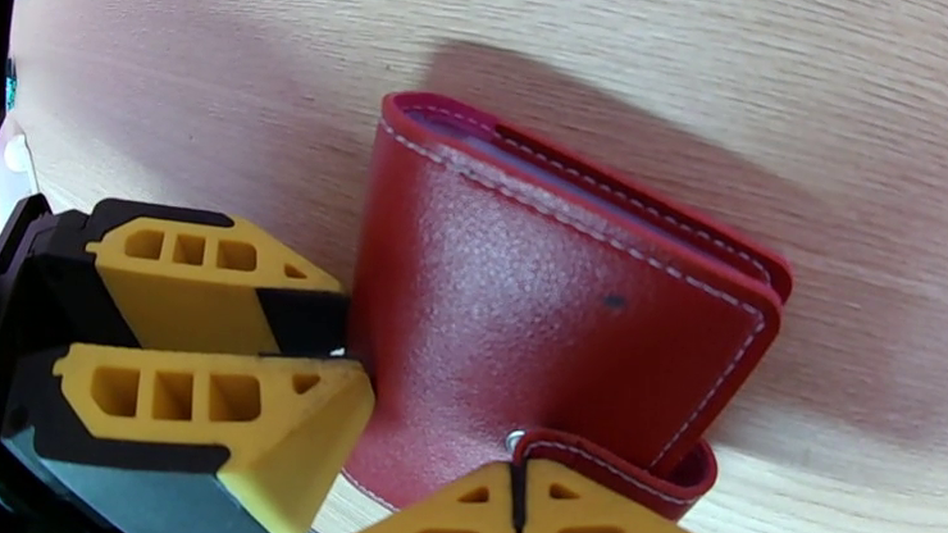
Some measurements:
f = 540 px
Is the gripper lined up with the card holder at (x=536, y=294) to within 2 cm? Reply YES or NO. NO
How far does the hand need to go straight ahead to be even with the card holder at (x=536, y=294)? 0.9 cm
